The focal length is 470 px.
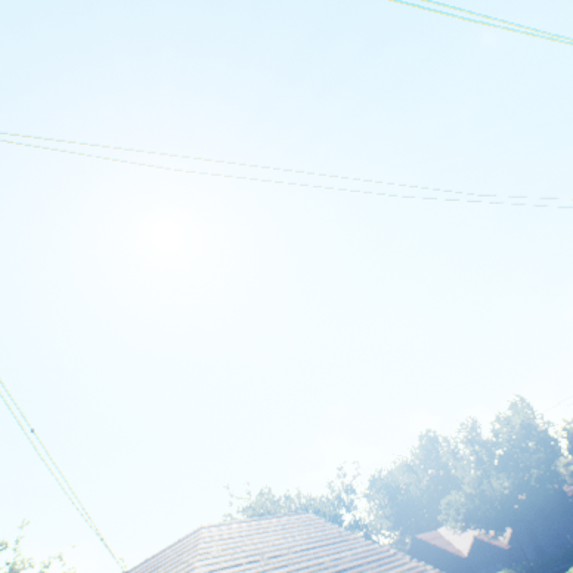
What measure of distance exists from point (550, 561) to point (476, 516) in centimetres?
631

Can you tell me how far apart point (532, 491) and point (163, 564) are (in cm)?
3184

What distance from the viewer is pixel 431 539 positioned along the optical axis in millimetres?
49783

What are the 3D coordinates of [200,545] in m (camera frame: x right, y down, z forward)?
(-2.67, 8.38, 14.68)

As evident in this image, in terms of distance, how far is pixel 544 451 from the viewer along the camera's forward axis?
1489 inches

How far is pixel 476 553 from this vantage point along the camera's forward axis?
44.6 metres

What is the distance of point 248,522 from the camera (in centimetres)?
1752

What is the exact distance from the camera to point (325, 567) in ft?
47.3

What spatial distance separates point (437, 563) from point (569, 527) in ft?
50.5

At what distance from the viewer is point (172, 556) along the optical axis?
16.0m

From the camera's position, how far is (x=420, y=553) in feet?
163

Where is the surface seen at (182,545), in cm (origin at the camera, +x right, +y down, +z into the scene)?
(-353, 917, 1614)

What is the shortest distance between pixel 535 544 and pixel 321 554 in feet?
103

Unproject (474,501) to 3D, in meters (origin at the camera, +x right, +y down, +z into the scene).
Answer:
(16.99, 19.52, 38.85)

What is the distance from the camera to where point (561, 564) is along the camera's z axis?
32.4 metres

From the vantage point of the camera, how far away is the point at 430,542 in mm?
48851

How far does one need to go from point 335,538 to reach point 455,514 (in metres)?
27.7
